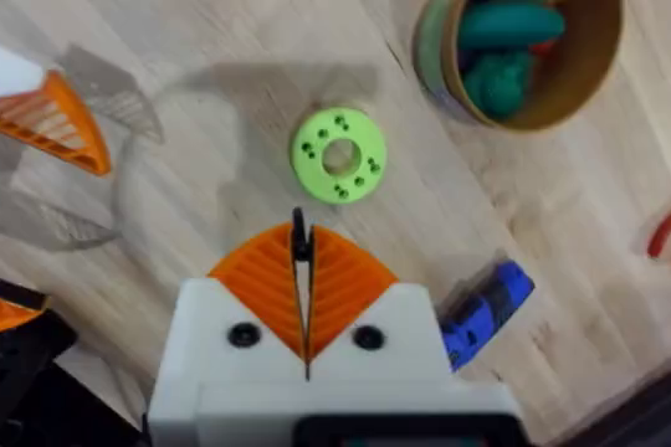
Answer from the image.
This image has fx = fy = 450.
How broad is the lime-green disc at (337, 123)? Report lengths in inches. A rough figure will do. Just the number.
4
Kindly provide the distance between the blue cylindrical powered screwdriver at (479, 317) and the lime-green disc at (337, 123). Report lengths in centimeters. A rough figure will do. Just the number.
25
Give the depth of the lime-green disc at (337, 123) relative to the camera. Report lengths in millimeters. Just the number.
418
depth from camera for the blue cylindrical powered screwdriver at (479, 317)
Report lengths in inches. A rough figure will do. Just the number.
19
